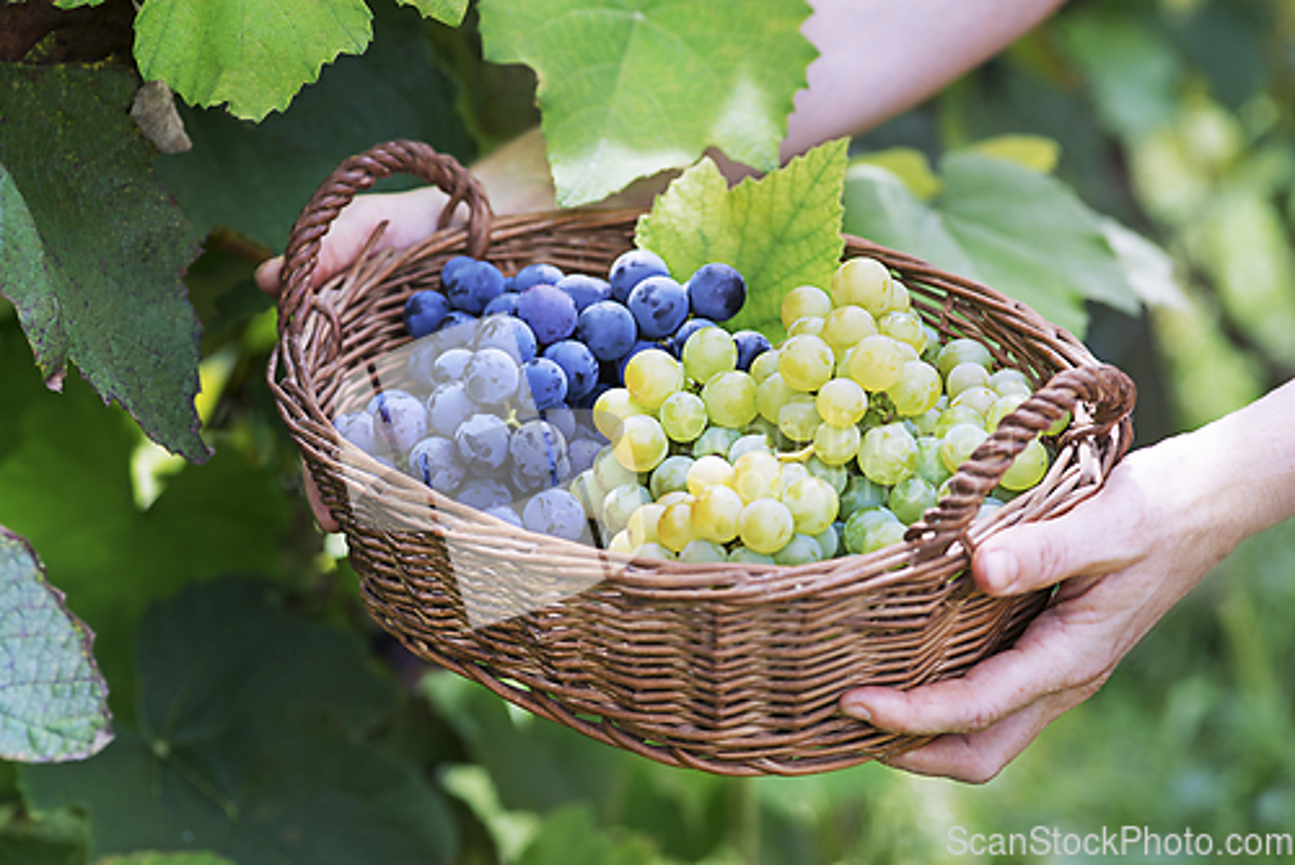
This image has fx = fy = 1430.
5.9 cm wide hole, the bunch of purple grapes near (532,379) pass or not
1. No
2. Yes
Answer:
1.
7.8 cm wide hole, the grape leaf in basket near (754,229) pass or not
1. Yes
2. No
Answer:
2.
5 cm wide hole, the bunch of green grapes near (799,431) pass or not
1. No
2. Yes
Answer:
1.
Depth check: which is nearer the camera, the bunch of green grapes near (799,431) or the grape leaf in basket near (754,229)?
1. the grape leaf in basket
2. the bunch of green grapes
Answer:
2.
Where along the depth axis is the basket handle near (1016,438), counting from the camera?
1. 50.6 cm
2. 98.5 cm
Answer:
1.
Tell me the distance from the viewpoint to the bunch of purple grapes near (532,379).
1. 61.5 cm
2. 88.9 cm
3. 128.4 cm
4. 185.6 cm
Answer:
1.
